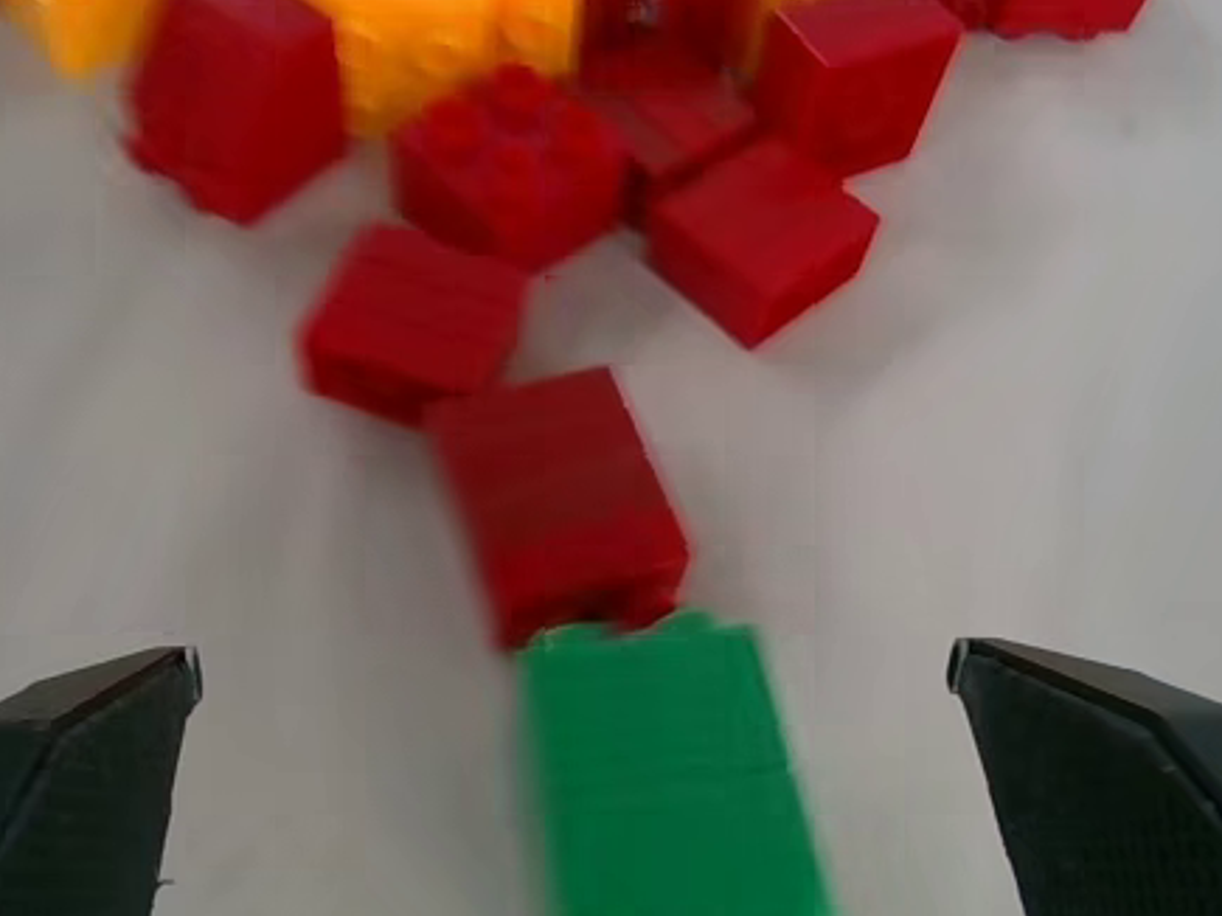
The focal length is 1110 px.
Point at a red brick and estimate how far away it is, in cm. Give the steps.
Location: (552, 504)
Edges: (524, 387), (602, 618)
Size in pixels = √((602 − 524)² + (618 − 387)²) = 244 px
Physical size ≈ 4.0 cm
Distance = focal length × physical size / size in pixels = 1110 × 4.0 / 244 = 18.2 cm
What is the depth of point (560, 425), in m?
0.178
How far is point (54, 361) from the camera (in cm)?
19.6
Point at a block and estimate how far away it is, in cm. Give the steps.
Location: (672, 805)
Edges: (534, 820), (795, 781)
Size in pixels = √((795 − 534)² + (820 − 781)²) = 264 px
Physical size ≈ 3.3 cm
Distance = focal length × physical size / size in pixels = 1110 × 3.3 / 264 = 13.9 cm
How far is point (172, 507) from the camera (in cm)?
18.3
